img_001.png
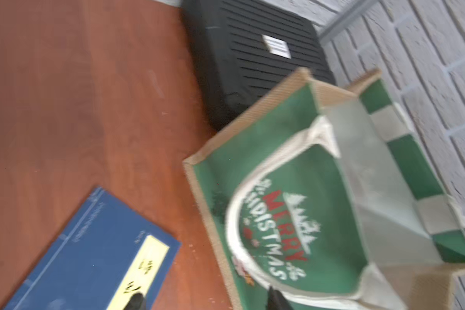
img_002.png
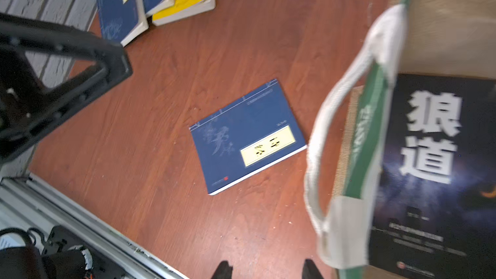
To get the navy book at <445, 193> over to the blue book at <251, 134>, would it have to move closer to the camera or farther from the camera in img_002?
farther

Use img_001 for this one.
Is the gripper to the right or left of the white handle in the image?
left

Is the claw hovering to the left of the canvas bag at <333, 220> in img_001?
yes

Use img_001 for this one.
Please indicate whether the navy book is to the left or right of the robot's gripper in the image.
left

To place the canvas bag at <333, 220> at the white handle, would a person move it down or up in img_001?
down

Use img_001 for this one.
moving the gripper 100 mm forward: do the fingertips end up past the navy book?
no

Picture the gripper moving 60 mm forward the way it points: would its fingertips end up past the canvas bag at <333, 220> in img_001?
no

